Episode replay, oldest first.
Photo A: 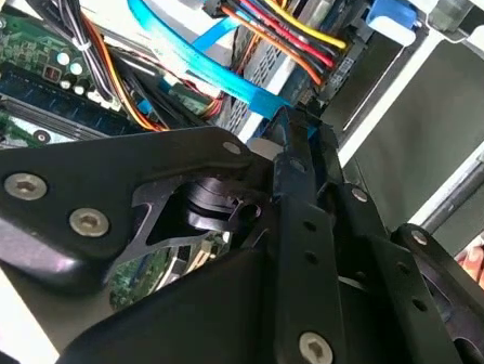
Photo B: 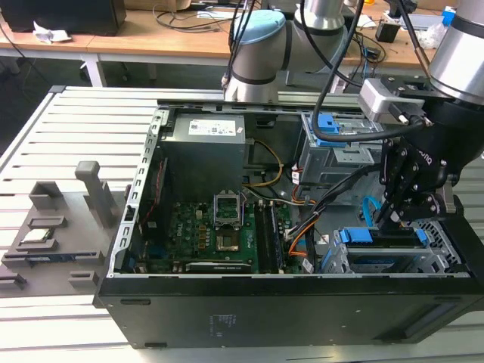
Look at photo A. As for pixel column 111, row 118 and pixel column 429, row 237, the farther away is pixel column 111, row 118.
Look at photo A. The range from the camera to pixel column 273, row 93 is 6 inches.
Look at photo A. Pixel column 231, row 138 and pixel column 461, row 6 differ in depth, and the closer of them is pixel column 231, row 138.
